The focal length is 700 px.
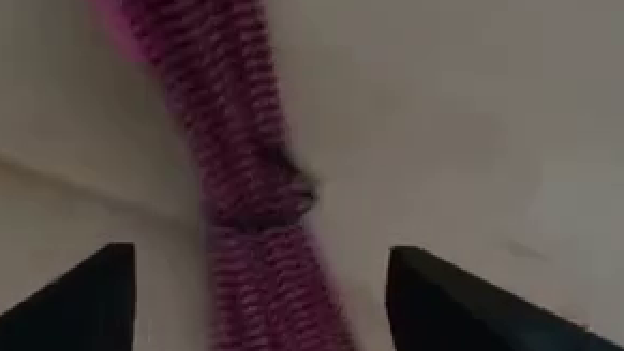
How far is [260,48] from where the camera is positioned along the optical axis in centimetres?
12.5

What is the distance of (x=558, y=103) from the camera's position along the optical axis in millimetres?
152

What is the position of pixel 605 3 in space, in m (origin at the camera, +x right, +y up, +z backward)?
(0.057, 0.034, -0.147)

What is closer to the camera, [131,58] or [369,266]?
[131,58]

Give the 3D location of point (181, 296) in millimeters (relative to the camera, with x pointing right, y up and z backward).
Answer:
(-28, -25, -144)

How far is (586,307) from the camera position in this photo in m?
0.172

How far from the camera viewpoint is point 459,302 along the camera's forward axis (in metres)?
0.086

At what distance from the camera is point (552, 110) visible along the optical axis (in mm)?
152

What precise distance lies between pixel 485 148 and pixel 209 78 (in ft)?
0.205

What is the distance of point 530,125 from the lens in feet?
0.499

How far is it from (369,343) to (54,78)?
9.0 cm

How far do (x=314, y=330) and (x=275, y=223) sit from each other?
0.088ft

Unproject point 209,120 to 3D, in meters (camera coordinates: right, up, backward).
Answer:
(-0.019, 0.010, -0.124)

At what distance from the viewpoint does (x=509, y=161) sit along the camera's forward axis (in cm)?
15.4

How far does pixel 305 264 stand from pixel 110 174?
4.3cm

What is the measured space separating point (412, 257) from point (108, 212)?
0.063 meters

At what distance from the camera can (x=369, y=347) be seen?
16.0 cm

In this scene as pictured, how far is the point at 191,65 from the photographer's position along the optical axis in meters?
0.119

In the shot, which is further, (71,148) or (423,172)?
(423,172)

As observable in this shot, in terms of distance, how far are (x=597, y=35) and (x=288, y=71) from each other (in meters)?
0.064
